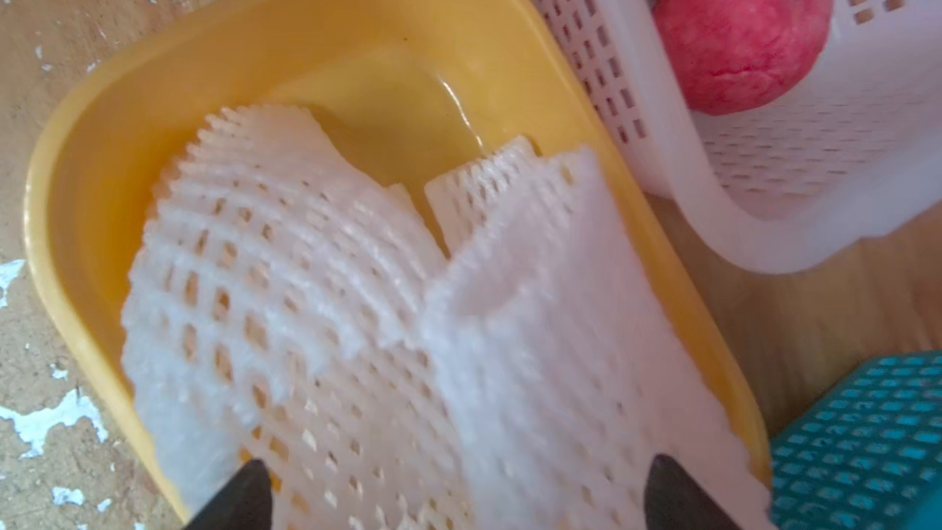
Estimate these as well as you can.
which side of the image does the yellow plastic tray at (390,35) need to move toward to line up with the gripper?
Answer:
right
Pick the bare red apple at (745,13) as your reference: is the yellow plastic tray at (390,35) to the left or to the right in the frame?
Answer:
left
